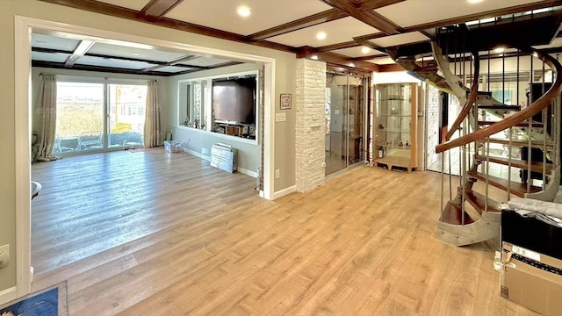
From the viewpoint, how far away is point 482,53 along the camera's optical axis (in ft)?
17.0

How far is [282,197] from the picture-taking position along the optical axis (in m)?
4.59

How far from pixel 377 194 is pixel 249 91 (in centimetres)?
330

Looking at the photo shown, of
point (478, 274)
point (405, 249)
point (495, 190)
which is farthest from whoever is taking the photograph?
point (495, 190)

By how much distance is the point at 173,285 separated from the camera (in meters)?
2.31

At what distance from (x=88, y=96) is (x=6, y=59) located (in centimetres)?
706

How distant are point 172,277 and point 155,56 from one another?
4.93 m

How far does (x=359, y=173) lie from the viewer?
6254 millimetres

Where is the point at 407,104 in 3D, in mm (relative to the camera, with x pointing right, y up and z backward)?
(2865, 1228, -6465)

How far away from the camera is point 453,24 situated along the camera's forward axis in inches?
120

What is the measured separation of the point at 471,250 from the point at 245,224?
2472mm

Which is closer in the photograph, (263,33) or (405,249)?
(405,249)

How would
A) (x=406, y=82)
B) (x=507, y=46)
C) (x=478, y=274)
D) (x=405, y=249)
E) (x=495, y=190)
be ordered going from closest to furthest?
(x=478, y=274), (x=405, y=249), (x=507, y=46), (x=495, y=190), (x=406, y=82)

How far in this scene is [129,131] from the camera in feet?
29.9

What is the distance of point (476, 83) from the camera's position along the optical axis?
3.06 m

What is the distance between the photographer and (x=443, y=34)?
12.3 ft

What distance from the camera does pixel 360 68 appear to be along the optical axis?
6.21 metres

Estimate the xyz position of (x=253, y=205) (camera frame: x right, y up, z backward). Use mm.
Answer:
(-410, -709, -4215)

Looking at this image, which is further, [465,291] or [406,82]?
[406,82]

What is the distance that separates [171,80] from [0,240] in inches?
313

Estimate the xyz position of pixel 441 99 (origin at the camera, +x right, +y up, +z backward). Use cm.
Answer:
(399, 145, -708)

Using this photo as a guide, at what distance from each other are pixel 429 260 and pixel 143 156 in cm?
744
